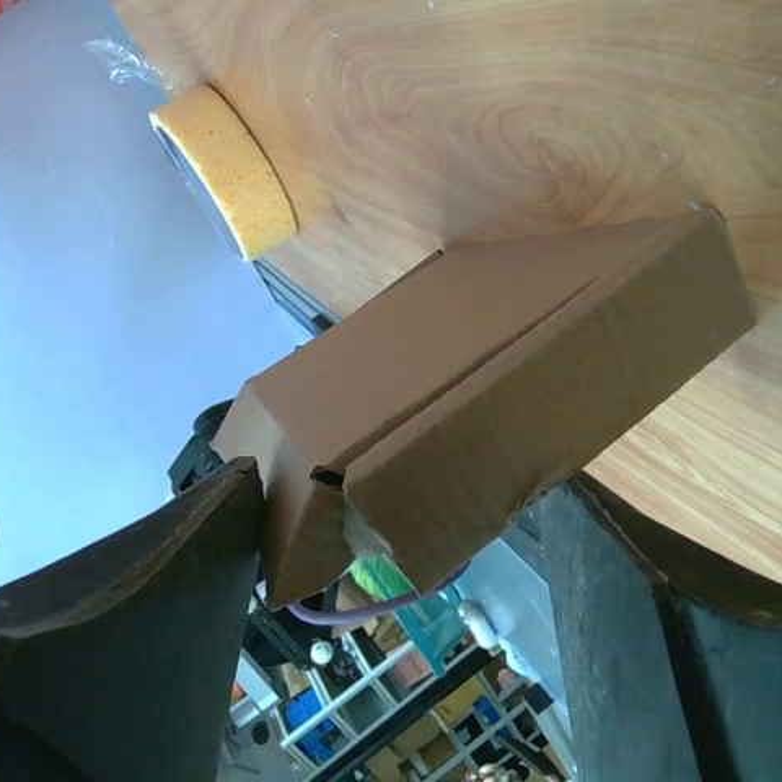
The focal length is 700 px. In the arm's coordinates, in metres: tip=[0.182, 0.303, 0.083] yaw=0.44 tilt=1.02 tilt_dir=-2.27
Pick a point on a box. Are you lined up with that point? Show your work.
Box: at (471, 386)
Where the gripper would land if it went straight down: (635, 295)
Gap right in the picture: about 0.004 m
Gap up in the picture: about 0.035 m (as if seen from straight overhead; perspective puts the point's pixel below the landing spot)
Picture right, in the arm's axes = (cos(yaw), sin(yaw)) = (cos(0.44), sin(0.44)) = (0.905, 0.426)
Picture up, in the arm's axes = (-sin(yaw), cos(yaw)) = (-0.426, 0.905)
Move = gap right * picture right + gap up * picture up = 0.004 * (0.905, 0.426) + 0.035 * (-0.426, 0.905) = (-0.011, 0.033) m
Goal = tip + move = (0.182, 0.303) + (-0.011, 0.033) = (0.171, 0.336) m
Length of the move = sqrt((-0.011)^2 + 0.033^2) = 0.035 m
Lined up (within 0.02 m)? 0.035 >= 0.02, so no
